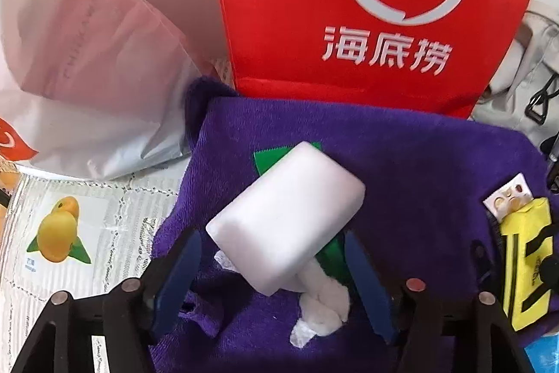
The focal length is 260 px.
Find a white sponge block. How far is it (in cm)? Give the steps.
Location: (281, 221)
Edge pixels: (234, 265), (342, 167)
Apparent size = sqrt((342 - 234)**2 + (265 - 167)**2) = 146 px
Physical size ~ 7.9 cm
Distance = focal length * physical size / apparent size = 260 * 7.9 / 146 = 14.1 cm
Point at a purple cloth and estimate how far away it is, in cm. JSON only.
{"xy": [426, 171], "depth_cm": 20.3}
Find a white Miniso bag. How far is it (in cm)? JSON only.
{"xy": [68, 75], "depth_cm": 10.1}
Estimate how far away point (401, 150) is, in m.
0.208
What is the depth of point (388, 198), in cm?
19.3
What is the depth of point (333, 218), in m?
0.135
